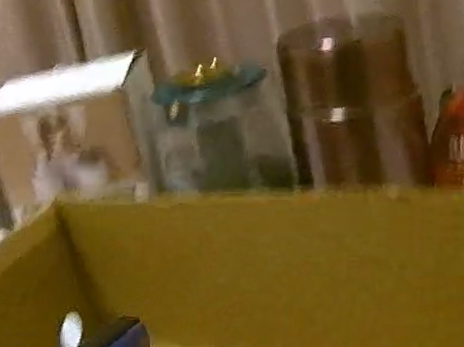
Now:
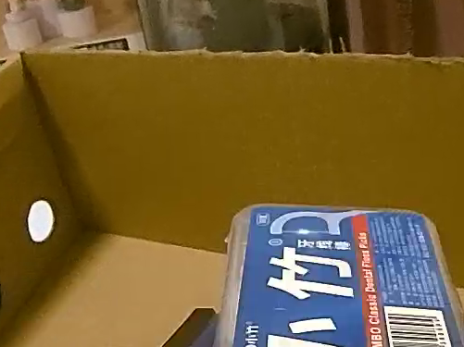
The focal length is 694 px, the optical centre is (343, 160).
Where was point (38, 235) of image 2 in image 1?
[70, 345]
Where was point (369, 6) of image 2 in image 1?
[327, 153]
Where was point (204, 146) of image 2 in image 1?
[199, 269]
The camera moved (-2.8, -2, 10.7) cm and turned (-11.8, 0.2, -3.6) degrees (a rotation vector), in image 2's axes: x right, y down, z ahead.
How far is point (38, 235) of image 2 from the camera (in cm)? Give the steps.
Same point in image 1: (70, 345)
Lens distortion: too large to triangulate
Estimated depth ~ 39.0 cm
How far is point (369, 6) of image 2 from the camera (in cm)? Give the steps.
Same point in image 1: (327, 153)
Lens distortion: small
Without the rotation = (327, 153) rotated by (11.8, -0.2, 3.6) degrees = (329, 7)
Disparity in x = 329 - 369 = -40 px
Pixels from centre = 329 - 343 = -14 px
Depth = (focal length * move right - pixels from centre * move ahead) / disparity = (694 * (-2.8) - (-14) * 10.7) / (-40) = (-1943.2 - (-149.8)) / (-40) = -1793.4 / (-40) = 44.8 cm
